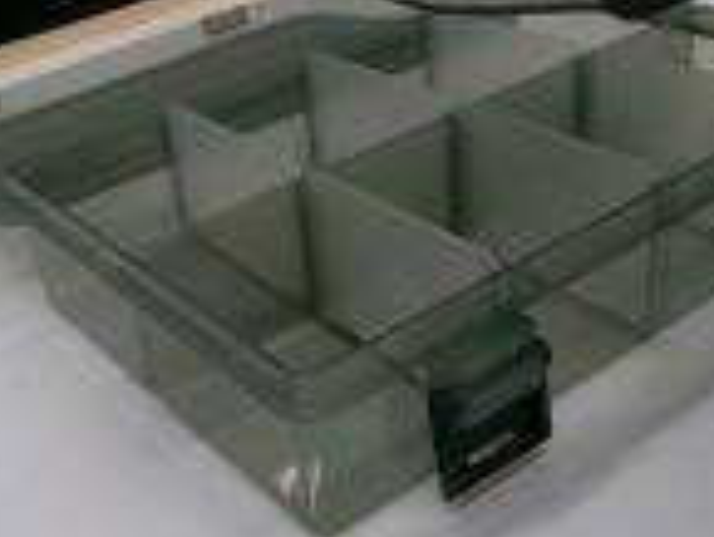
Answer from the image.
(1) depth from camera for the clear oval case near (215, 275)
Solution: This photo doesn't show any clear oval case.
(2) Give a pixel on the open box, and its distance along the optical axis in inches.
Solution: (411, 224), 8.9 in
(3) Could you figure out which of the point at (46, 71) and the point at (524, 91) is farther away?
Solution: the point at (46, 71)
